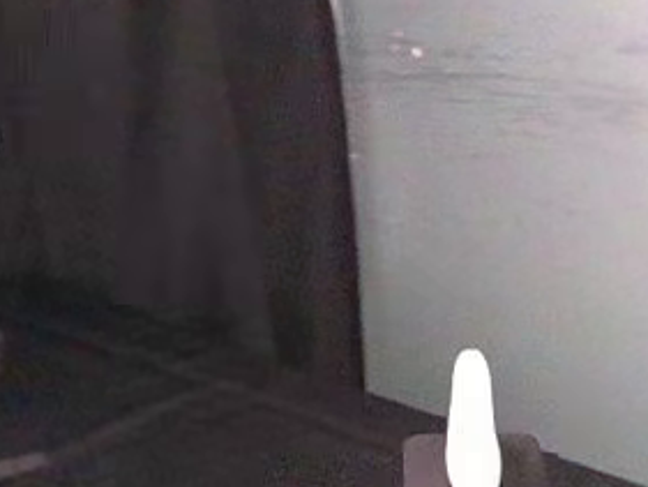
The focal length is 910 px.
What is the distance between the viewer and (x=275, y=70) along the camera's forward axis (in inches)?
35.55

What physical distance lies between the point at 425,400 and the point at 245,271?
0.773ft

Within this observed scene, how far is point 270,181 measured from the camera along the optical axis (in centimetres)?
94.1

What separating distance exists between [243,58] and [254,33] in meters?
0.028

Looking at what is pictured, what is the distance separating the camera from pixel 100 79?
0.866 meters

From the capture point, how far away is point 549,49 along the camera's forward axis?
775 mm

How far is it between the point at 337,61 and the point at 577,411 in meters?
0.413

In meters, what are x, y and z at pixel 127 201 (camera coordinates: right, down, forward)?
(-0.190, -0.043, 0.912)

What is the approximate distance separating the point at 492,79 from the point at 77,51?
386mm

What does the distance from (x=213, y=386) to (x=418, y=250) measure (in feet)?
1.178

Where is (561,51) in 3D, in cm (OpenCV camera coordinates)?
(20.8, -16.7, 76.8)

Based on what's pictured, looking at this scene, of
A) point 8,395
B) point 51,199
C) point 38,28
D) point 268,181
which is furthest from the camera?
point 268,181

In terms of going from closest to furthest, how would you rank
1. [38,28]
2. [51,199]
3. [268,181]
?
[38,28] → [51,199] → [268,181]

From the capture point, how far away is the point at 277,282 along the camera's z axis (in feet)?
3.200

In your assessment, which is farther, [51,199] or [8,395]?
[51,199]

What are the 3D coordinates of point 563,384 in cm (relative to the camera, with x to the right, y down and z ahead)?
(22.9, 13.3, 87.1)

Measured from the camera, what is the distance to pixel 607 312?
81.5cm

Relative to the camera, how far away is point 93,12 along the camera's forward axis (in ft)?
2.766

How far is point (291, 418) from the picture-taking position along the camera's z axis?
0.586 metres

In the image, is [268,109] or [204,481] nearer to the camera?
[204,481]

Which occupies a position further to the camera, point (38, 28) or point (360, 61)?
point (360, 61)

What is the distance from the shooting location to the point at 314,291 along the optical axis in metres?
0.970

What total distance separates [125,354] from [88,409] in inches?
3.35
